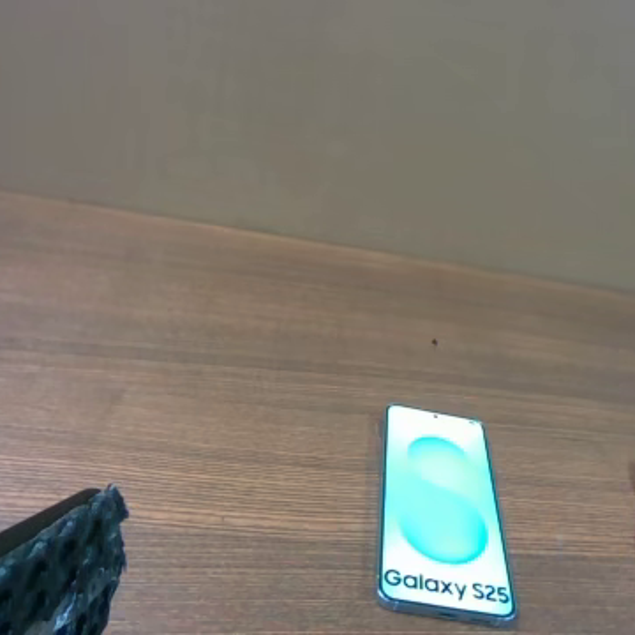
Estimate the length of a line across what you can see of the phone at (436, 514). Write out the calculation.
Real span ≈ 6.9 cm
Edge pixels: (382, 512), (500, 517)
Span in pixels = √((500 − 382)² + (517 − 512)²) = 118 px
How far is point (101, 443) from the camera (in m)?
0.317
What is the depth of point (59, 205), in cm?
55.5
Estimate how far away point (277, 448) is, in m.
0.345
